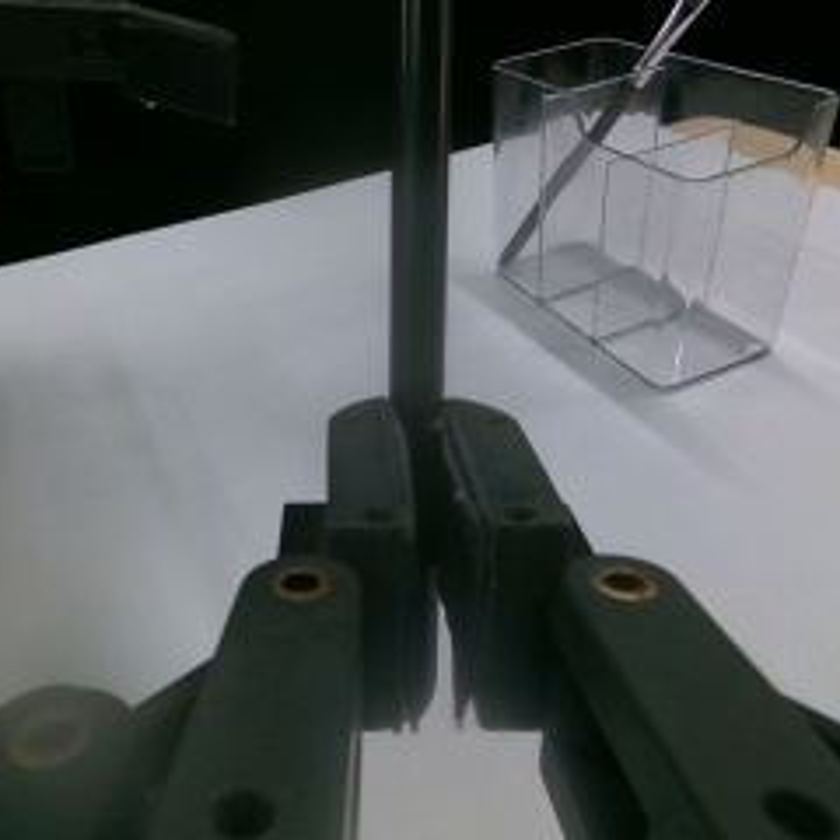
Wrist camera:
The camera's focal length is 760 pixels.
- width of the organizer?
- The real width of the organizer is roughly 5.1in.
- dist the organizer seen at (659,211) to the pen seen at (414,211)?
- The 3D distance between the organizer and the pen comes to 8.2in.
